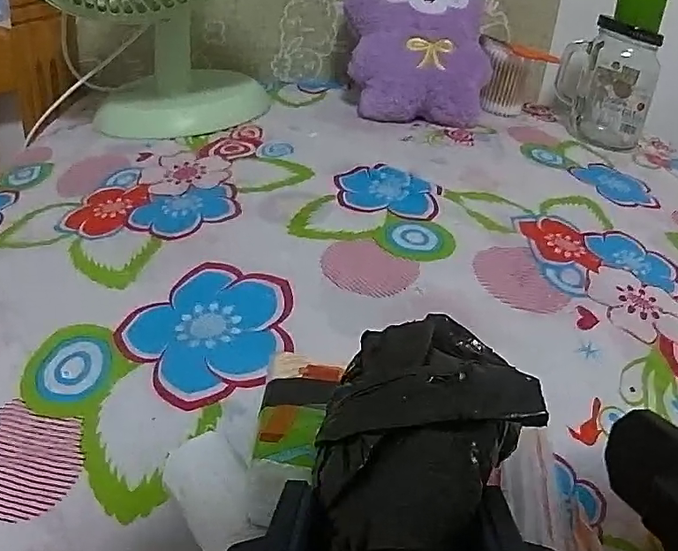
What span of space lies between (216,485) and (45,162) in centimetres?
37.4

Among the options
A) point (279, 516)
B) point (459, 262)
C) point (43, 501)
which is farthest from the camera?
point (459, 262)

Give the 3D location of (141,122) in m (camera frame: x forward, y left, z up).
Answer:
(0.452, 0.176, 0.140)

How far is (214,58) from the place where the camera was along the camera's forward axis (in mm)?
594

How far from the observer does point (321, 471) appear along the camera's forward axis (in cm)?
11.3

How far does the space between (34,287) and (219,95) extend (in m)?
0.281

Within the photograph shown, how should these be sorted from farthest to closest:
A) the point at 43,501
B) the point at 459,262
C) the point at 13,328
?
the point at 459,262, the point at 13,328, the point at 43,501

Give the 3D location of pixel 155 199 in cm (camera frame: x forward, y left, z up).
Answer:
(35.8, 12.6, 5.5)

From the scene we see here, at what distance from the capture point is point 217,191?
368mm

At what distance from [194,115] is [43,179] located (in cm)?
14.3

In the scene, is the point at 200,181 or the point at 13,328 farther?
the point at 200,181

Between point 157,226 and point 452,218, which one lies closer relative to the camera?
point 157,226

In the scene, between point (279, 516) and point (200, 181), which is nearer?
point (279, 516)

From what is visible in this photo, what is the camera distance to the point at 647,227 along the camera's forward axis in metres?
0.380

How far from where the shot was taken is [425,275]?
29.7 cm

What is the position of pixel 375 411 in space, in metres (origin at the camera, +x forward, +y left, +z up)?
(0.112, -0.008, -0.029)

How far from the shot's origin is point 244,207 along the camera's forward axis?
349mm

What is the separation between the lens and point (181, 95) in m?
0.481

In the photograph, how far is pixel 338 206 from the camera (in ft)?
1.168

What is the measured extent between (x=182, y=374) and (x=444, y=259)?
0.163 m

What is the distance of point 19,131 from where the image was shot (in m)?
0.596

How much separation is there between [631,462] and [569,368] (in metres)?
0.158

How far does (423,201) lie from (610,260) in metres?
0.133
